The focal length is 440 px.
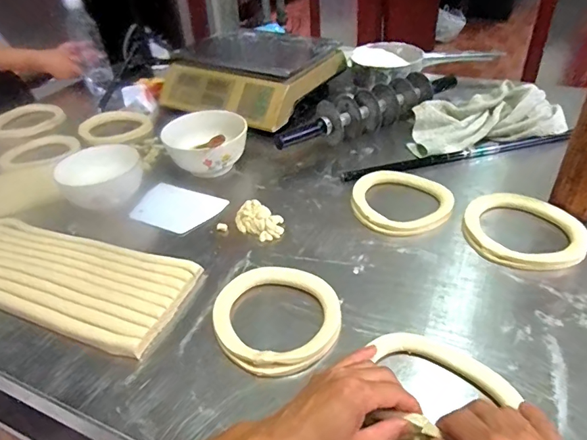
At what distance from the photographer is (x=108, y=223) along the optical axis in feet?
2.349

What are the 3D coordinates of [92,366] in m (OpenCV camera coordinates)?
(-0.226, 0.164, 0.497)

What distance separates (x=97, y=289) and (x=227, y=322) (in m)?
0.182

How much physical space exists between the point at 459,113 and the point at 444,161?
0.146 meters

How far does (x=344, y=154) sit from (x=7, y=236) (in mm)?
578

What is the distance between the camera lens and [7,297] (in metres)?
0.577

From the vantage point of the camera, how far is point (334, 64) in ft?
3.449

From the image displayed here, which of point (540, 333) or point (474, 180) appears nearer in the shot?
point (540, 333)

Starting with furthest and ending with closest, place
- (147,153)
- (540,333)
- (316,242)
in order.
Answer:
1. (147,153)
2. (316,242)
3. (540,333)

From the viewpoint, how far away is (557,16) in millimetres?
2341

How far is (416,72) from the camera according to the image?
95.3 cm

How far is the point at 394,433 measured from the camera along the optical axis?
379 millimetres

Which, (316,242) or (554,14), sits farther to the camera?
(554,14)

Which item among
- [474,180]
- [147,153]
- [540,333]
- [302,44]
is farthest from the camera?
[302,44]

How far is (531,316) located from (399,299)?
150mm

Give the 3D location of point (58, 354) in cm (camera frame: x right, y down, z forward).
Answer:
(-27.2, 15.6, 51.1)

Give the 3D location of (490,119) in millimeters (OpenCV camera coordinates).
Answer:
(375, -191, 843)

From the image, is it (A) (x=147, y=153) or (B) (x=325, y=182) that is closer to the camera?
(B) (x=325, y=182)

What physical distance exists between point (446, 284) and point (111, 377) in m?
0.411

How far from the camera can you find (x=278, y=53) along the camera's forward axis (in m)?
1.077

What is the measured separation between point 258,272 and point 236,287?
35mm

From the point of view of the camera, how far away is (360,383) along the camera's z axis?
37.2cm

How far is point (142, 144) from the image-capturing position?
939 mm
